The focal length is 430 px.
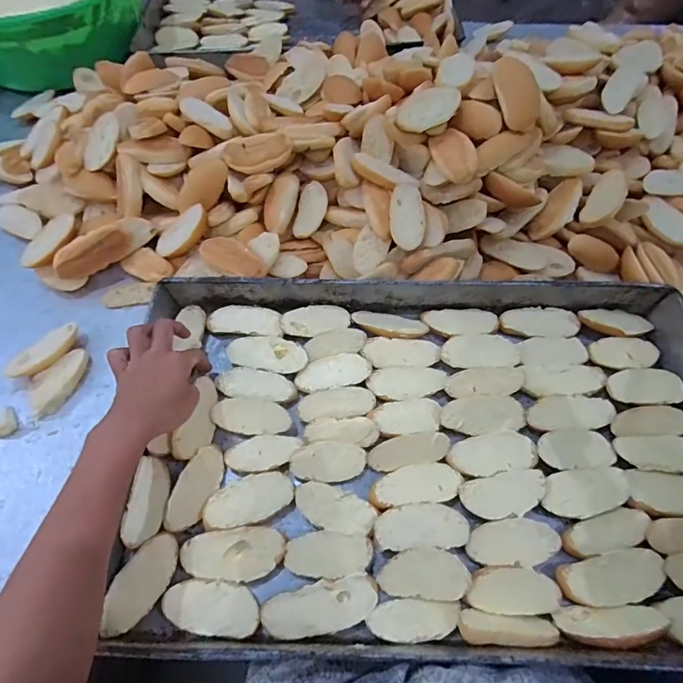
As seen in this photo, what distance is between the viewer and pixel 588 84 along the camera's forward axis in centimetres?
58.4

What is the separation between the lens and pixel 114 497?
1.073ft

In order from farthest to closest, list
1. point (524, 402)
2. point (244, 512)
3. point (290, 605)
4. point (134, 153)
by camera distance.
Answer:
point (134, 153)
point (524, 402)
point (244, 512)
point (290, 605)

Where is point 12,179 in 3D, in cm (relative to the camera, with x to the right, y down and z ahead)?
(-51.4, -25.4, 67.9)

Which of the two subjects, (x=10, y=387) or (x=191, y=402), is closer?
(x=191, y=402)

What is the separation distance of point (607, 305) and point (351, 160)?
368 millimetres

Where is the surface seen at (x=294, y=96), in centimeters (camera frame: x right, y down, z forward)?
(-7.5, -38.7, 68.6)

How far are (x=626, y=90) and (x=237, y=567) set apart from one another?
762 millimetres

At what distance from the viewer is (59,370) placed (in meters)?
0.513

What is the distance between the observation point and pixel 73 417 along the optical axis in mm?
503

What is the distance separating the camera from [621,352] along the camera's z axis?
20.29 inches

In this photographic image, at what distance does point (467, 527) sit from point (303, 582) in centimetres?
16.5

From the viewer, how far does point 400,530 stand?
42.2 cm

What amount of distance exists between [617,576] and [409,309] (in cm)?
34.3

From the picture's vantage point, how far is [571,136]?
593 mm

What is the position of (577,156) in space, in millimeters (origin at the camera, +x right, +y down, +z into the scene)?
(318, -249, 585)

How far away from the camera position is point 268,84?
2.295ft

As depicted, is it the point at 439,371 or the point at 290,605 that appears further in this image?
the point at 439,371

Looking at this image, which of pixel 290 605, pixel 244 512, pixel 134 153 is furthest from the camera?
pixel 134 153

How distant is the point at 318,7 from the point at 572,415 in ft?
3.332

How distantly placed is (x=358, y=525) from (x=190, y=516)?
167 millimetres

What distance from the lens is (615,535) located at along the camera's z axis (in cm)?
42.3

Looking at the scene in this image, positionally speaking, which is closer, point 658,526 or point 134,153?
point 658,526
